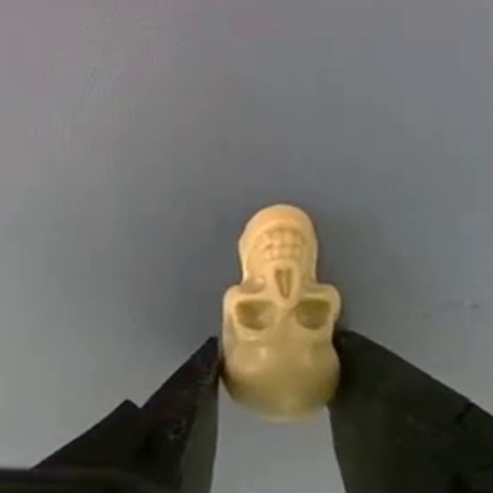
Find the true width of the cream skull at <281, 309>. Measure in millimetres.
19 millimetres.
